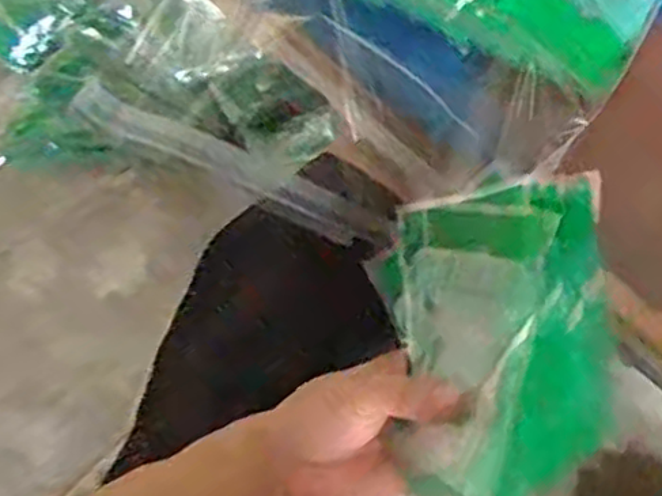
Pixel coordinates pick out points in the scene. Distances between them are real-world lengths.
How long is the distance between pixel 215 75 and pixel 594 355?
91.6cm

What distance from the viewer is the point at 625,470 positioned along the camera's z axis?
104.0 cm

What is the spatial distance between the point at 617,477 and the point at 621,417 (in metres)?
0.081

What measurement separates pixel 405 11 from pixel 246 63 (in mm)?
745

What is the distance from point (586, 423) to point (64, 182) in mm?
1099

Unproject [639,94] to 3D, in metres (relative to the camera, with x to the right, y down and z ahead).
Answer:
(0.181, -0.090, 0.439)

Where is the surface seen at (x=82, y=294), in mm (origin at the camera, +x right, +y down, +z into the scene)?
(-324, 59, 1280)

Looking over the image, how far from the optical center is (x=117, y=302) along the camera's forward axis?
1.320 m

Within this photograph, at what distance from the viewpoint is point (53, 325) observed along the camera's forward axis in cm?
127.3

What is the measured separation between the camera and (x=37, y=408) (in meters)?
1.255

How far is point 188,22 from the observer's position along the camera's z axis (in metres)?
1.156

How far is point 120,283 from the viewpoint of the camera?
132.5cm

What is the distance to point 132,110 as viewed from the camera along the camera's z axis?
1.269m

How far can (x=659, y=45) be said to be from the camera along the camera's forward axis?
17.34 inches

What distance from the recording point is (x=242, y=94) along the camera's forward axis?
121.4 cm

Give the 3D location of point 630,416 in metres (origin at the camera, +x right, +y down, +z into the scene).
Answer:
(0.403, 0.234, 1.036)

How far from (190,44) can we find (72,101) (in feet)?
0.718
